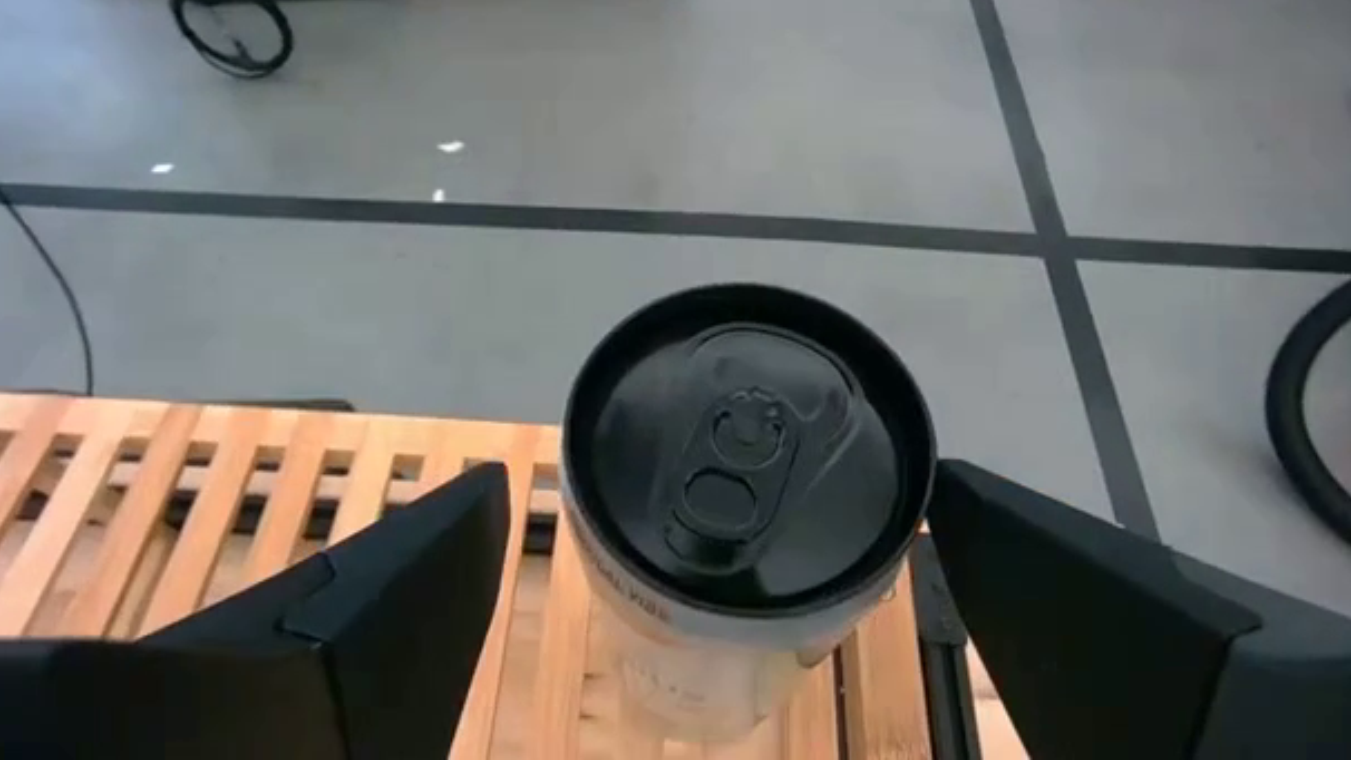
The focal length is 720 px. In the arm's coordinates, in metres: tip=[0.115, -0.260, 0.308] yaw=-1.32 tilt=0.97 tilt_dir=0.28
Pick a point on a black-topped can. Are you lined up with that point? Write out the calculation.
Black-topped can: at (750, 446)
Where the gripper would land, going straight down: (729, 486)
Gap right in the image ≈ 0.003 m
Gap up in the image ≈ 0.002 m
Image right, in the arm's axes = (cos(yaw), sin(yaw)) = (cos(-1.32), sin(-1.32)) = (0.248, -0.969)
Image up, in the arm's axes = (-sin(yaw), cos(yaw)) = (0.969, 0.248)
Move = gap right · image right + gap up · image up = 0.003 · (0.248, -0.969) + 0.002 · (0.969, 0.248) = (0.003, -0.002) m
Goal = tip + move = (0.115, -0.260) + (0.003, -0.002) = (0.118, -0.262) m
Distance to move = √(0.003² + (-0.002)²) = 0.004 m
Lined up (within 0.02 m)? 0.004 < 0.02, so yes
